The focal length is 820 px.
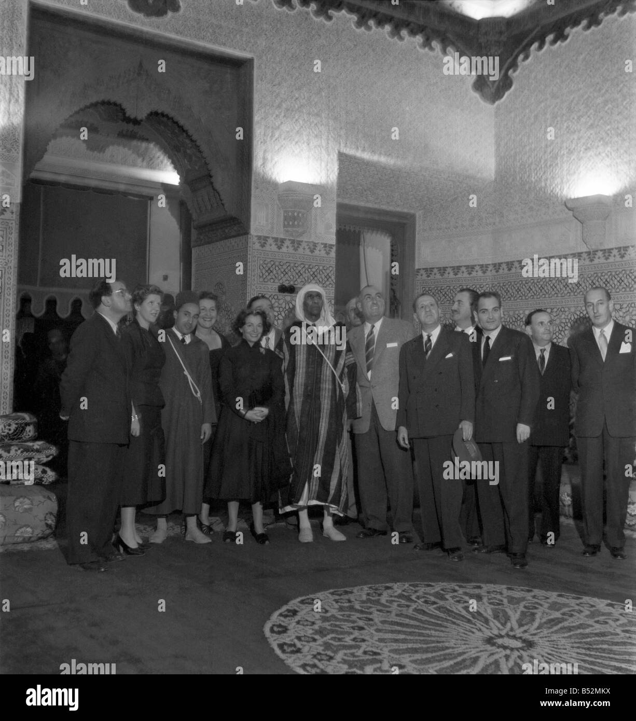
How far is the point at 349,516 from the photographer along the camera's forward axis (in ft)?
18.2

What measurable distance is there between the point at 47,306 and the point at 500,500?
556cm

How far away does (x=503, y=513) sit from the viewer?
4684 millimetres

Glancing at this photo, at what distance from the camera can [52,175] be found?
859 centimetres

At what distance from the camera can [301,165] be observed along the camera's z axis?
22.4ft

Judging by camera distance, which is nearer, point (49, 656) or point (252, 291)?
point (49, 656)

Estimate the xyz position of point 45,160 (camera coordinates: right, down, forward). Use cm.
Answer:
(-284, -210, 854)

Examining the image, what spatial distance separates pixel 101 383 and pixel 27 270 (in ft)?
14.9

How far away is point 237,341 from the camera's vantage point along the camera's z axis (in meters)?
6.90

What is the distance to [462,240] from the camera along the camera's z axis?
816cm

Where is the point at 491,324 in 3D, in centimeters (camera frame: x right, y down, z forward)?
(101, -21, 478)

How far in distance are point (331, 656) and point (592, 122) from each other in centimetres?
574

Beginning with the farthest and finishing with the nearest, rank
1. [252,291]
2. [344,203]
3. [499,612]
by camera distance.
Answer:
1. [344,203]
2. [252,291]
3. [499,612]

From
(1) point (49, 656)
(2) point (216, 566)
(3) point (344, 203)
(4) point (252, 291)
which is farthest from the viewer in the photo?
(3) point (344, 203)

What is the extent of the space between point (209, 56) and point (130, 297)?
115 inches

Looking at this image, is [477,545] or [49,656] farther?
[477,545]

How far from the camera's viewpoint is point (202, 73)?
6.53m

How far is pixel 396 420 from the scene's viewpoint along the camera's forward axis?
5234mm

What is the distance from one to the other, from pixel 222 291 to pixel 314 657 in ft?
14.4

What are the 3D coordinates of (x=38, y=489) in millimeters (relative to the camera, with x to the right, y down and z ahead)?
(-1676, 775, 4895)

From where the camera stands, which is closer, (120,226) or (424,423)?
(424,423)

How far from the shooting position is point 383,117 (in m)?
7.30

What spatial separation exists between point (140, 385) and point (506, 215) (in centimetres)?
462
